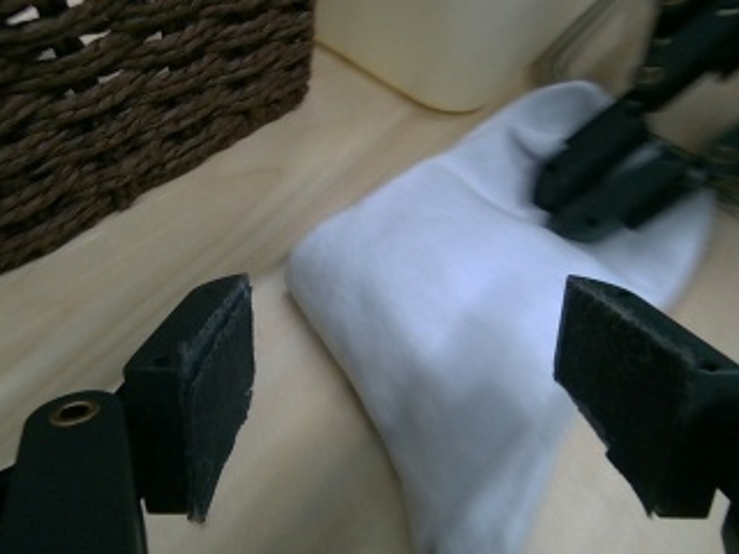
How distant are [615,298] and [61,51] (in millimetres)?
132

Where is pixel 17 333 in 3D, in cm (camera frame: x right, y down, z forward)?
(-9.8, 1.6, 13.7)

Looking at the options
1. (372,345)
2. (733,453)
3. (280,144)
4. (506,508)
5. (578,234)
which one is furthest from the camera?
(280,144)

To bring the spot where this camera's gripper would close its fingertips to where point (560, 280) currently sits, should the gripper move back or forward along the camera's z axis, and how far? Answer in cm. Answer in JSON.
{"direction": "forward", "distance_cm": 2.0}

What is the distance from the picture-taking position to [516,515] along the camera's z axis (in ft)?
0.361

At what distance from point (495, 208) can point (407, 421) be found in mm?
74

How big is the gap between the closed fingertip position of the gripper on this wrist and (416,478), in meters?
0.045

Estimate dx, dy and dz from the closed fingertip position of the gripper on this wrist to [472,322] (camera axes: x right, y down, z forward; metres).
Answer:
(0.018, 0.004, 0.012)

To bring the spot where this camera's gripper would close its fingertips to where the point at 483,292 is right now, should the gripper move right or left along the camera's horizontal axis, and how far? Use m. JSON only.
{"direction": "right", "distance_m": 0.021}

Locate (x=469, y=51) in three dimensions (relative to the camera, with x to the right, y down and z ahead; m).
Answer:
(0.036, -0.082, 0.182)

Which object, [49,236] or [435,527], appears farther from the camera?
[49,236]

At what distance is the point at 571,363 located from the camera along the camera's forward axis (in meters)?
0.093

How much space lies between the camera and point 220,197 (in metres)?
0.171

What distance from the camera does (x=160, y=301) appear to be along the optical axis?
0.149 metres

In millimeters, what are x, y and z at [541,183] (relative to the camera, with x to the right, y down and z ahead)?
(58, -32, 170)

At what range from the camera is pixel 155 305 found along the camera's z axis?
0.486ft

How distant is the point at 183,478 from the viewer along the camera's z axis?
0.218 feet

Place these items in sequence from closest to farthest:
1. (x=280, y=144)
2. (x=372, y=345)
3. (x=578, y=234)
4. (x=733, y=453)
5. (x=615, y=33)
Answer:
(x=733, y=453) → (x=372, y=345) → (x=578, y=234) → (x=280, y=144) → (x=615, y=33)

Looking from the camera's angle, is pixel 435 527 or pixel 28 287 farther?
pixel 28 287

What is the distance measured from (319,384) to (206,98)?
9.6cm

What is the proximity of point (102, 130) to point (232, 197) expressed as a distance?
1.80 inches

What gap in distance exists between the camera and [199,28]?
0.461 feet

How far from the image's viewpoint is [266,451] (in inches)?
5.22

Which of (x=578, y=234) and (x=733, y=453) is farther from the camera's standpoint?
(x=578, y=234)

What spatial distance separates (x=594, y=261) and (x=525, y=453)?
73mm

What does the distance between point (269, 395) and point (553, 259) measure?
0.294 feet

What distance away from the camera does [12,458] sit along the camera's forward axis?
0.122m
